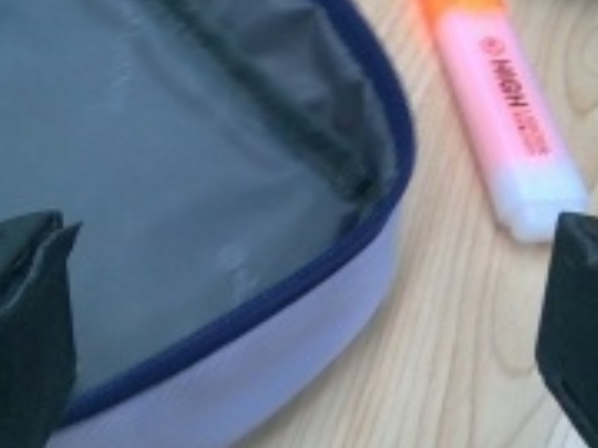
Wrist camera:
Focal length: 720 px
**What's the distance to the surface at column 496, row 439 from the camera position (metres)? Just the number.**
0.176

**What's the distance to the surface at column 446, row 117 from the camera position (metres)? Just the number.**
0.230

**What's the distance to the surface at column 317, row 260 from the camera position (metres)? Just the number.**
0.146

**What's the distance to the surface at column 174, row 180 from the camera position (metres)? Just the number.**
0.188

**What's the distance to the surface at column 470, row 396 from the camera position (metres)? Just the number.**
0.180

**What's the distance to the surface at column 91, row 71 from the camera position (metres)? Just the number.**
0.203

